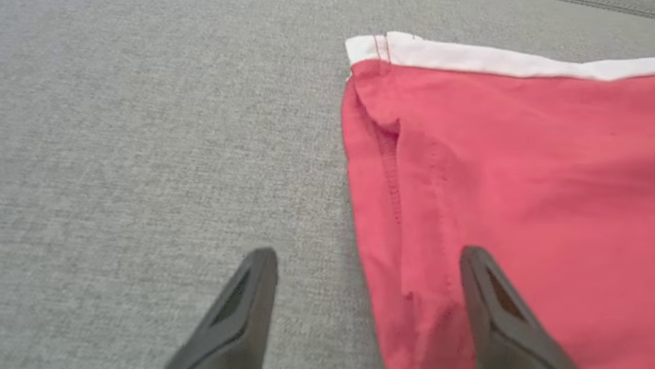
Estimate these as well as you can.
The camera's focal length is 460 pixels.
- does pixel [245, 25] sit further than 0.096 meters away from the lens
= yep
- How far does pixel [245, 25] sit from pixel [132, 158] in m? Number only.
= 0.105
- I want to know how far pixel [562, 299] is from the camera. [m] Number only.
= 0.115
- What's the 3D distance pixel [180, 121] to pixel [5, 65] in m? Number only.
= 0.080
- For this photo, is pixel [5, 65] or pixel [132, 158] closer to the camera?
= pixel [132, 158]
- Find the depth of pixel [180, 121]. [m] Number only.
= 0.172
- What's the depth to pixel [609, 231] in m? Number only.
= 0.133
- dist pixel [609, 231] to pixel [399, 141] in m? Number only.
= 0.071
